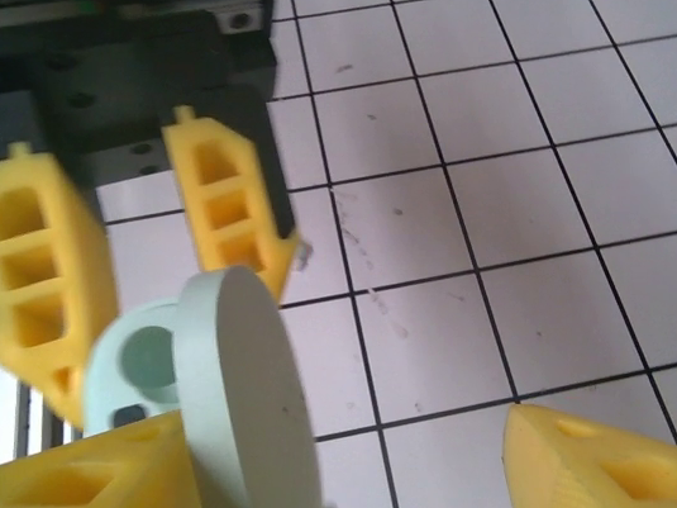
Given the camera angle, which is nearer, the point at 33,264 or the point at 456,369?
the point at 33,264

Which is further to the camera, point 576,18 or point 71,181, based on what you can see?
point 576,18

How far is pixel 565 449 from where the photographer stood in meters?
0.071

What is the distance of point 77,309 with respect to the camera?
0.372 feet

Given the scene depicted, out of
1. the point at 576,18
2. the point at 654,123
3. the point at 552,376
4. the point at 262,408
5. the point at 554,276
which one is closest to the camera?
the point at 262,408

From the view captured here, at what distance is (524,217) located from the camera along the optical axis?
1.344ft

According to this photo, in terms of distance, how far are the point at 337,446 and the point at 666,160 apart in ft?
1.202

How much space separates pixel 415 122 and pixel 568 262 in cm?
17.9

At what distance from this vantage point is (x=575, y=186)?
0.419m

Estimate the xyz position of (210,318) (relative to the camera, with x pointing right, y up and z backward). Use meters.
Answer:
(-0.021, -0.010, -0.081)

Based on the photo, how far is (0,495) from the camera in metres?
0.063

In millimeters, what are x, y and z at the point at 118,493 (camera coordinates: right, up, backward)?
(-28, -30, -63)

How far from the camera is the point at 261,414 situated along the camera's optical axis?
0.090 meters

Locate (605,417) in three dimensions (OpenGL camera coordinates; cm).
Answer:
(18.8, -11.5, -34.7)

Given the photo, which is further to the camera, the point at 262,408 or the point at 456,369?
the point at 456,369

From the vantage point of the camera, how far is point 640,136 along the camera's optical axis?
43.7 cm

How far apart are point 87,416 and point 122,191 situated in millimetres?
359

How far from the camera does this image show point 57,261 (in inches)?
4.52

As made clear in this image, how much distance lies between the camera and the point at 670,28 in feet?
1.589

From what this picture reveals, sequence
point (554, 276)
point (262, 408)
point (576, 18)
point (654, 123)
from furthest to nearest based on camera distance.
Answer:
point (576, 18), point (654, 123), point (554, 276), point (262, 408)

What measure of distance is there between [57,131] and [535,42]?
47.8 centimetres

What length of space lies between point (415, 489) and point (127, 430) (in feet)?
0.972

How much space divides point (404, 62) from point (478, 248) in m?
0.202
